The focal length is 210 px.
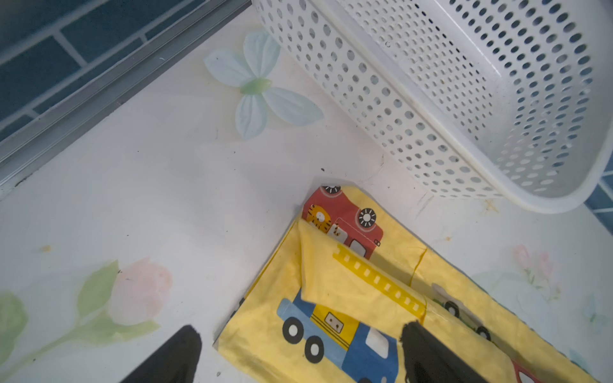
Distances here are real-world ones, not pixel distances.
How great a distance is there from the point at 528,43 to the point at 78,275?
1.545ft

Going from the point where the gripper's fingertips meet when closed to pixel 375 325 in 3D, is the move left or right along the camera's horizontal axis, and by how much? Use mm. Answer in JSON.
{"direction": "right", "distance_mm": 68}

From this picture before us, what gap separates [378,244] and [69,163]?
27.1 centimetres

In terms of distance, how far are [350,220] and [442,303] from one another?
128 mm

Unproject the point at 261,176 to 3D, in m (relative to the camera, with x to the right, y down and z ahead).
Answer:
(-0.036, -0.022, 0.199)

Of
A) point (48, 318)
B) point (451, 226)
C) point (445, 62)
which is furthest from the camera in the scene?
point (445, 62)

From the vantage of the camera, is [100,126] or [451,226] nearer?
[100,126]

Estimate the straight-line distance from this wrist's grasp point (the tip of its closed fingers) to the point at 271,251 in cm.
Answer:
9.9

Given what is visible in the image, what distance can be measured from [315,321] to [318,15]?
0.730 ft

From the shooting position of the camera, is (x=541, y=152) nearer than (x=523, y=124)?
Yes

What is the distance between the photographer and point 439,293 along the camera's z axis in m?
0.224

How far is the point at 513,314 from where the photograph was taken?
0.243m

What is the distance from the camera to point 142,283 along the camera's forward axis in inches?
6.50

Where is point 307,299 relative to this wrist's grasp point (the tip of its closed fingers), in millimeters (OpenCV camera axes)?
(6, 27, 88)

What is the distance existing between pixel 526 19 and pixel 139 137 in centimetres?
39.8

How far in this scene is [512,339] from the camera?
0.780 feet

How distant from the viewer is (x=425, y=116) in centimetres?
14.7

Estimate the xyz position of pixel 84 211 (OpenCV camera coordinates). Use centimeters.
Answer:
(-16.5, 0.6, 16.4)

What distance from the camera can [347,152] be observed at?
22.2cm

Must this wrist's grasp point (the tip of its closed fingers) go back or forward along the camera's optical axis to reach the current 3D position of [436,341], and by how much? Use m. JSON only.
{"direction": "back", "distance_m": 0.018}

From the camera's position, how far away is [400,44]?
0.254 metres

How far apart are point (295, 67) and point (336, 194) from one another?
0.130m

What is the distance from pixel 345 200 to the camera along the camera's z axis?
0.213 metres

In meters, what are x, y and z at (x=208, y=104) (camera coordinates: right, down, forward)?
(-0.085, -0.084, 0.198)

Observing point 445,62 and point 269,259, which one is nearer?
point 269,259

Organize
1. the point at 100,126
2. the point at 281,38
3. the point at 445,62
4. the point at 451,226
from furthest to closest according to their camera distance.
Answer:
the point at 445,62, the point at 451,226, the point at 281,38, the point at 100,126

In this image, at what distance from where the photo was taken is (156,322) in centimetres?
16.4
